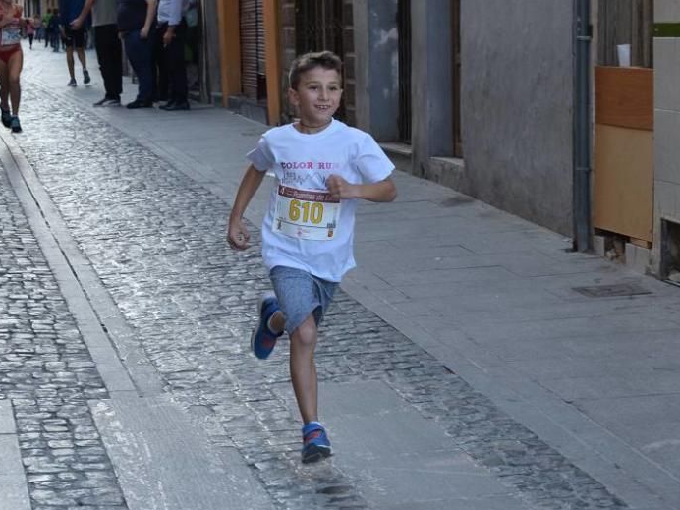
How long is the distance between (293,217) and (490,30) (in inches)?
259

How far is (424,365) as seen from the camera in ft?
24.4

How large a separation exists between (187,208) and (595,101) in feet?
12.1

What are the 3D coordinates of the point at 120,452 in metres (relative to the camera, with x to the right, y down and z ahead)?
(-0.78, 0.70, 6.07)

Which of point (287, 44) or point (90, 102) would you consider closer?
point (287, 44)

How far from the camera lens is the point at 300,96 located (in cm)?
588

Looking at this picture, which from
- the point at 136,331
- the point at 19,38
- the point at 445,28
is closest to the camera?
the point at 136,331

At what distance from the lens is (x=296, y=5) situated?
63.2 feet

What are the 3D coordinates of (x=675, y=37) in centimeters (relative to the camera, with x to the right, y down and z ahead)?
(176, -114, 904)

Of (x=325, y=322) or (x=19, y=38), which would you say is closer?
(x=325, y=322)

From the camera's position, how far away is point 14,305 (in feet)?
29.5

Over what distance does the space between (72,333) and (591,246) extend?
3552 millimetres

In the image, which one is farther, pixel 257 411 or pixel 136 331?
pixel 136 331

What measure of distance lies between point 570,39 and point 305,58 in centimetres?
504

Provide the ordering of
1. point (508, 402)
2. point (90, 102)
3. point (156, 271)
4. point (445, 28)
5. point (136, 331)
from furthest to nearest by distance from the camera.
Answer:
point (90, 102) → point (445, 28) → point (156, 271) → point (136, 331) → point (508, 402)

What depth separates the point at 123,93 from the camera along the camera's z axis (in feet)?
88.2

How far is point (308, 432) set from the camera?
5.88m

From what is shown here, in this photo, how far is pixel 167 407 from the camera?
678 cm

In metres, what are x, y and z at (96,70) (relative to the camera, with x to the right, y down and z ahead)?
(-5.20, -3.95, 36.66)

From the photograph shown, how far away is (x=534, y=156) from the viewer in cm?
1144

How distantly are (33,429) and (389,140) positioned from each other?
9735 millimetres

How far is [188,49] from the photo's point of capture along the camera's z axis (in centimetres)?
2458

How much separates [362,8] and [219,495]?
10731mm
